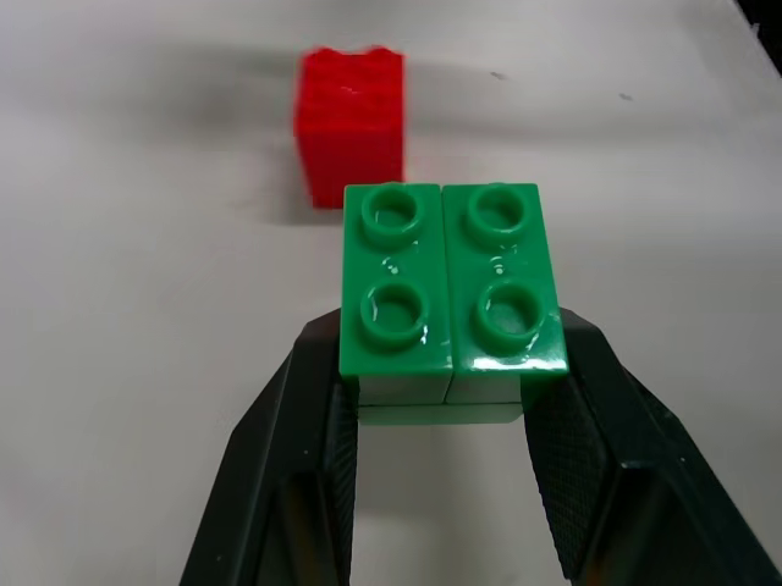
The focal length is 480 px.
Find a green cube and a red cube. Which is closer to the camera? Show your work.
Green cube: pixel (395, 336), depth ≈ 6.9 cm
Red cube: pixel (348, 125), depth ≈ 12.6 cm
Depths: 6.9 < 12.6
Closer: green cube
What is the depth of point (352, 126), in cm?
12.6
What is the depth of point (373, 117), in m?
0.127
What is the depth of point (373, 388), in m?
0.075
